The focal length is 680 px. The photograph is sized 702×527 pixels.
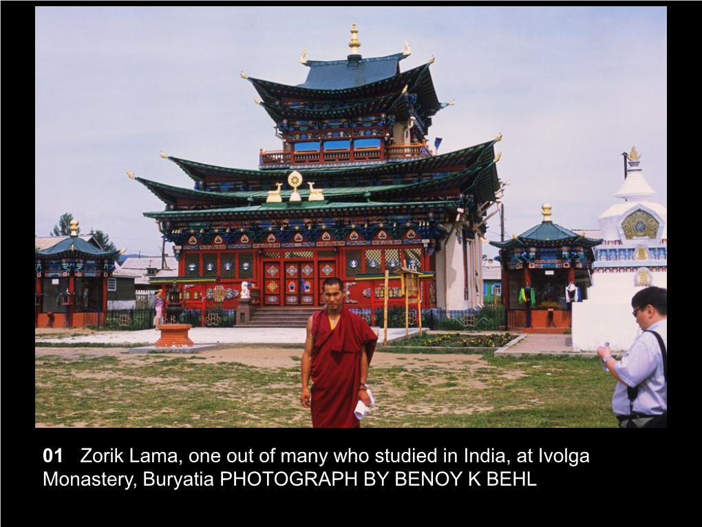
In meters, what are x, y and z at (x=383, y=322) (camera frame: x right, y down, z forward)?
(1.29, 2.36, 27.39)

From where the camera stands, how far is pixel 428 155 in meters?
34.1

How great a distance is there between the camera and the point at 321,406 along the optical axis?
5.88 metres

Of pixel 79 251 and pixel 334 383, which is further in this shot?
pixel 79 251

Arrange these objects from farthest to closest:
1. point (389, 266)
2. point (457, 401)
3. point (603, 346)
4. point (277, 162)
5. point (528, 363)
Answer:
point (277, 162)
point (389, 266)
point (528, 363)
point (457, 401)
point (603, 346)

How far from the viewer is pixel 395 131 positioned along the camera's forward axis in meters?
36.6

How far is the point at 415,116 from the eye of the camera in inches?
1449

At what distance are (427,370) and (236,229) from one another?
18706mm

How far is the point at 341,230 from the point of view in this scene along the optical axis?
2972 centimetres

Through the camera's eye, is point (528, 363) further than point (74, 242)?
No

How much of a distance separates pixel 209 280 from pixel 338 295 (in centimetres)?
2418

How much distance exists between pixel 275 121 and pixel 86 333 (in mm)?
16599

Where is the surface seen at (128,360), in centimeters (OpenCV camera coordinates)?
(-504, 220, 1534)

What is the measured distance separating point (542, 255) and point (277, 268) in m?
11.6

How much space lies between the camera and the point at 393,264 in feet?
95.2

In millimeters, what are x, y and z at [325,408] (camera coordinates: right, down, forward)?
(-224, 1253, 5875)

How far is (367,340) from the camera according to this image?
602 centimetres

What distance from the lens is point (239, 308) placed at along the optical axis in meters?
28.6

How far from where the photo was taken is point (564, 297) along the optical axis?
1027 inches

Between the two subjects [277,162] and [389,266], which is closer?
[389,266]

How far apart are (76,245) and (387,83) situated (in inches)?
665

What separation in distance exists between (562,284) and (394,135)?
13.9 m

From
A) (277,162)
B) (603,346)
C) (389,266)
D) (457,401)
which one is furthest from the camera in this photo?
(277,162)
